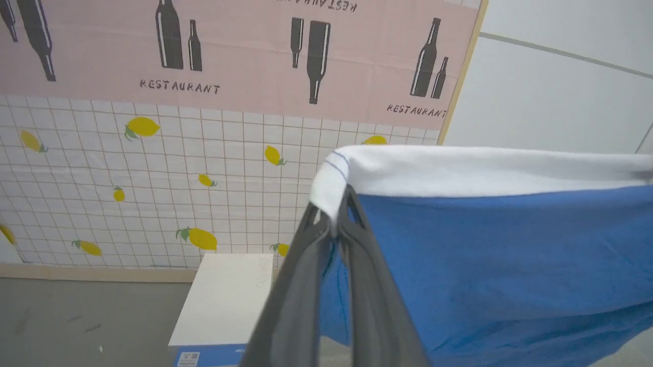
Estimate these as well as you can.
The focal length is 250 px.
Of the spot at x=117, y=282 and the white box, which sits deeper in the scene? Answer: The spot at x=117, y=282.
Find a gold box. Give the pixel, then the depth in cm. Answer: This image doesn't seem to have a gold box in it.
